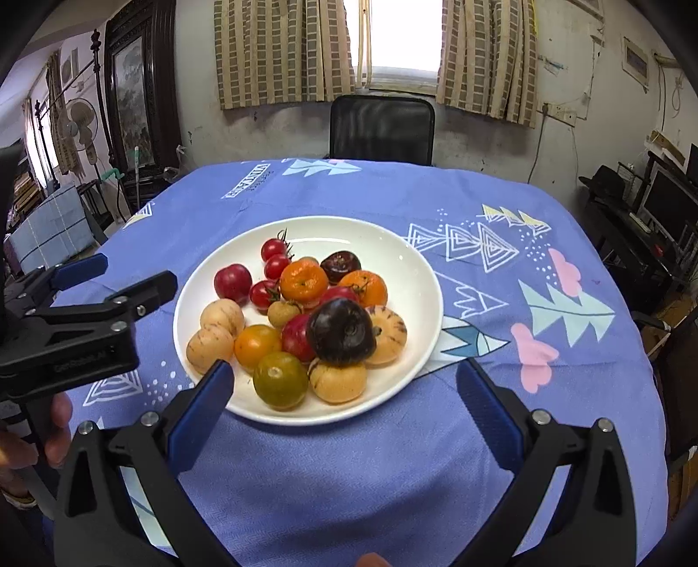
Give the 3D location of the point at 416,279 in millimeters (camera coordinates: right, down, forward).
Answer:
(71, -6, 265)

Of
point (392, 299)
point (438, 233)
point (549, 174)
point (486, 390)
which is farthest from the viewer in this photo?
point (549, 174)

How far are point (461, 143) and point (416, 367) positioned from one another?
1.30m

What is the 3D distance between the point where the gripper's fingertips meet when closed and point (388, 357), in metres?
0.08

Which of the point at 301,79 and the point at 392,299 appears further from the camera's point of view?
the point at 301,79

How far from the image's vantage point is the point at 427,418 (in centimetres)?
18.2

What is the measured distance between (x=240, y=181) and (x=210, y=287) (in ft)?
1.14

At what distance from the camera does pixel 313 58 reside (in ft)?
2.68

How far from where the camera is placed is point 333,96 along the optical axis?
990mm

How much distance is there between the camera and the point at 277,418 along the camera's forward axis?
15.2 cm

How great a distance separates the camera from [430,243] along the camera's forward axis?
339mm

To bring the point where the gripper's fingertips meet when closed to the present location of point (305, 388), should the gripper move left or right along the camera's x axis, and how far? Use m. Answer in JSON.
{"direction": "left", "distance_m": 0.029}

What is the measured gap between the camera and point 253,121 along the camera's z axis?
3.879ft

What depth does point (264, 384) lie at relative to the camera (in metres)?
0.16

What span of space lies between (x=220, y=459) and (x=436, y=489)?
0.529 ft

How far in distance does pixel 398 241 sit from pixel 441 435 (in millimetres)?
204

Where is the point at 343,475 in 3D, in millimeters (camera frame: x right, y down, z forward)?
(-2, 133, 154)

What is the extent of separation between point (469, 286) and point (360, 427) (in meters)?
0.20

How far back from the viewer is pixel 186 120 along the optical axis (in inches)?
46.28

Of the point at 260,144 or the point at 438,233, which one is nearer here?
the point at 438,233

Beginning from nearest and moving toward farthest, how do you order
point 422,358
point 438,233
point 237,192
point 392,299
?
point 422,358 → point 392,299 → point 438,233 → point 237,192

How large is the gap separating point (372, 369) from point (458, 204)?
33.9cm

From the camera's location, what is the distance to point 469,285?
0.28 meters

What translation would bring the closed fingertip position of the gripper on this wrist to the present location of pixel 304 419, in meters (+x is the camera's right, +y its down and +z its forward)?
(-0.028, 0.048, 0.024)

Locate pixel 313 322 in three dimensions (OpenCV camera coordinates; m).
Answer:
(-0.022, 0.024, 0.171)

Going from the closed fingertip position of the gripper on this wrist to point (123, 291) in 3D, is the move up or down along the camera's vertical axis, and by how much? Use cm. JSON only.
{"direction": "up", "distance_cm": 3.4}

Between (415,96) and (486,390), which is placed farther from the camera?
(415,96)
